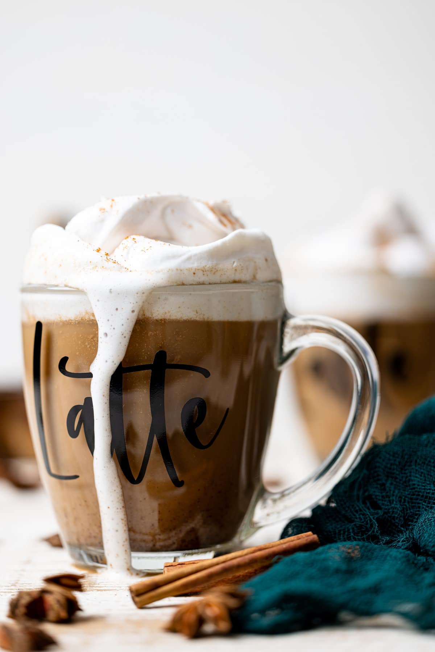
<question>Find the true width of the glass mug handle.
[a] 22 millimeters
[b] 41 millimeters
[c] 76 millimeters</question>
<answer>[b]</answer>
<question>Wider than 60 millimeters? I mean the clear glass mug at x=181, y=415.
[a] Yes
[b] No</question>
<answer>[a]</answer>
<question>How much jaw opening does the cinnamon stick at x=218, y=570 require, in mm?</question>
<answer>8 millimeters</answer>
<question>Report the depth value at the glass mug handle.
[a] 146 millimeters
[b] 396 millimeters
[c] 89 millimeters
[d] 240 millimeters</question>
<answer>[b]</answer>
<question>How long does the broken spice piece at x=208, y=612 measure from end to end?
[a] 26 millimeters
[b] 53 millimeters</question>
<answer>[a]</answer>
<question>Estimate the physical length of the glass rim at x=160, y=288 from the picture.
[a] 186 millimeters
[b] 43 millimeters
[c] 90 millimeters
[d] 387 millimeters</question>
<answer>[c]</answer>
